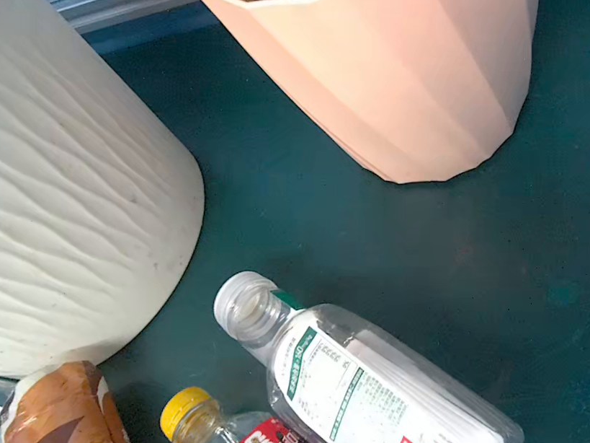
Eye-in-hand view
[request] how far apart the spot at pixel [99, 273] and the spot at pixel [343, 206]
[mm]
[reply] 170
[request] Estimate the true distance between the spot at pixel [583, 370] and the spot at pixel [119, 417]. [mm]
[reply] 298
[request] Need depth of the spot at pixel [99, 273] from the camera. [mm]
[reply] 365
